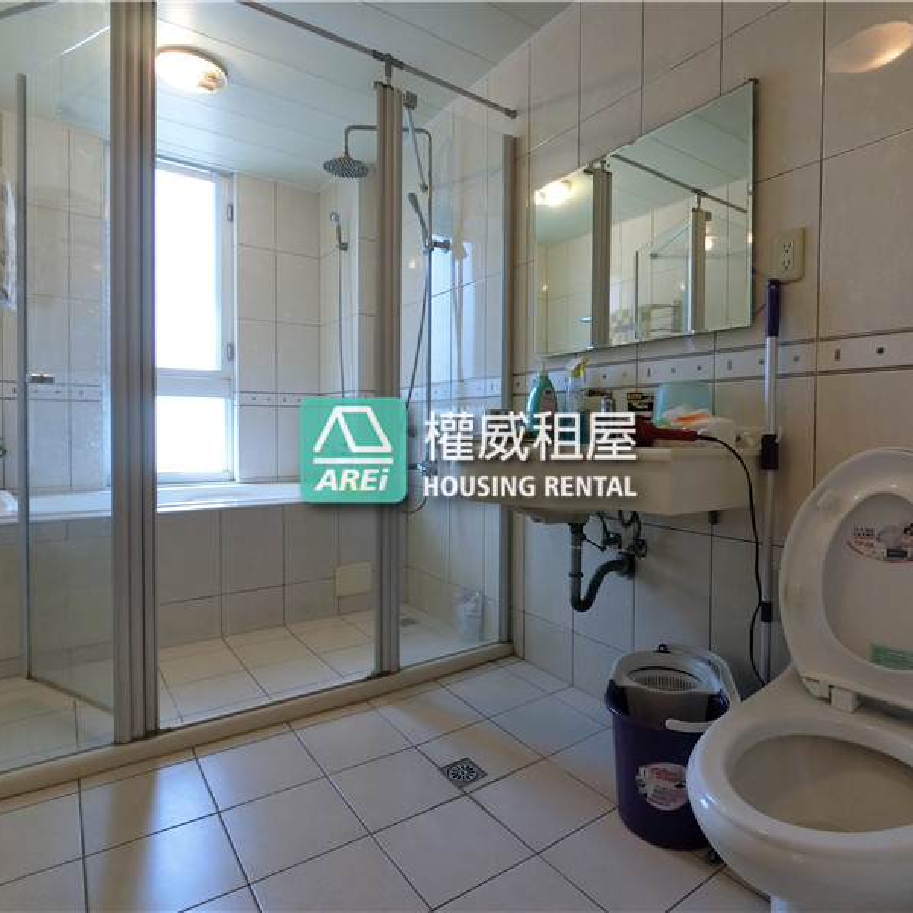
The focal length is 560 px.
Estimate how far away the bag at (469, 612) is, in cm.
235.7
